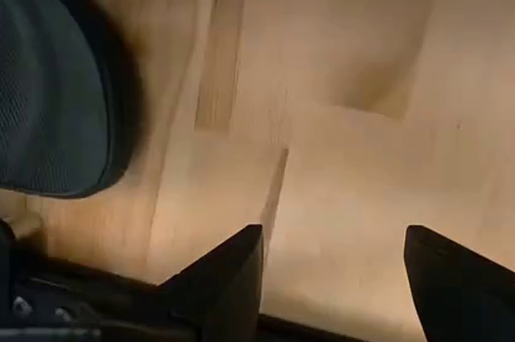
In the left-right direction, the black slide is displaced from the claw by 0.126 metres to the left.
The approach-axis offset between the TCP and the black slide is 0.069 metres.
